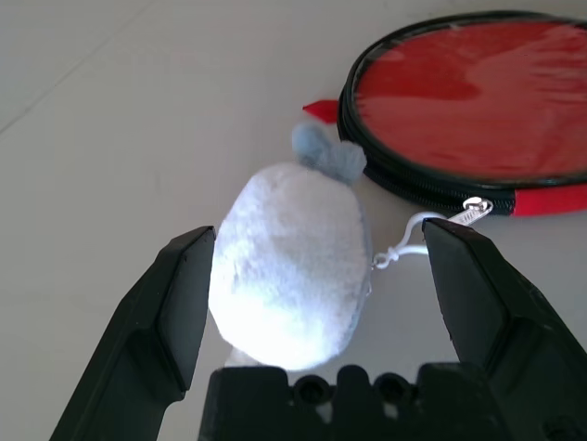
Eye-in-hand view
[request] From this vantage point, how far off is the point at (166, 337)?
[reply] Around 7.9 cm.
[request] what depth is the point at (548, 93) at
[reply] Close to 24.9 cm.
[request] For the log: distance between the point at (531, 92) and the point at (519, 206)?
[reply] roughly 10.8 cm
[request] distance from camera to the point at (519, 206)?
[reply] 19.6 cm or so.
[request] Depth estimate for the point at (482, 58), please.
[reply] About 28.2 cm.
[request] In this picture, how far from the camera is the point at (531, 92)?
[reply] About 25.2 cm from the camera.
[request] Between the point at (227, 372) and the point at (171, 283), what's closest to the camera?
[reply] Looks like the point at (227, 372).
